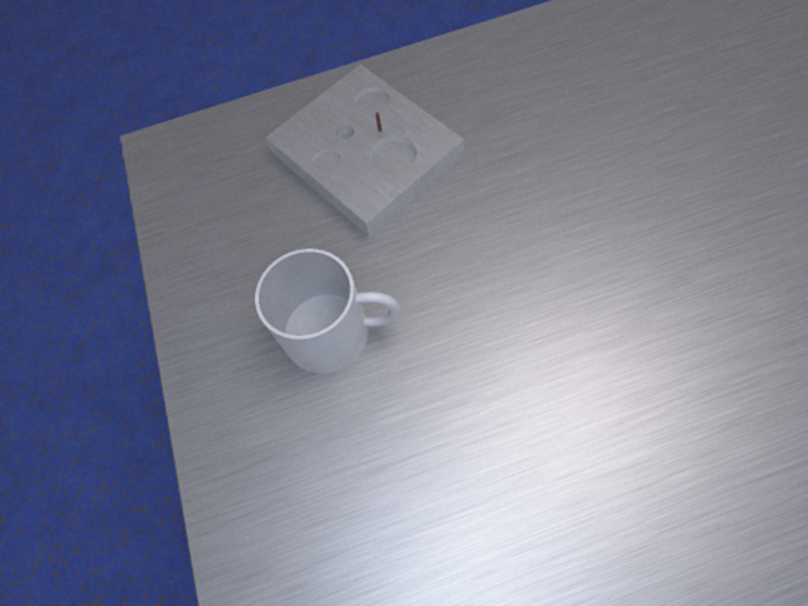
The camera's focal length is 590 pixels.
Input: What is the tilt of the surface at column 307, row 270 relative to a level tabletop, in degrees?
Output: 90
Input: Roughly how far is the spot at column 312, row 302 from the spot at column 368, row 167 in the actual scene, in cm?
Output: 16
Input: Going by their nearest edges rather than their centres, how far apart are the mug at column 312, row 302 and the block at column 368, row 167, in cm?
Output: 7
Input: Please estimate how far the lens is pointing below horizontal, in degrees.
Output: 65
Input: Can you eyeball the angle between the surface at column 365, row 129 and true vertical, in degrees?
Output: 90
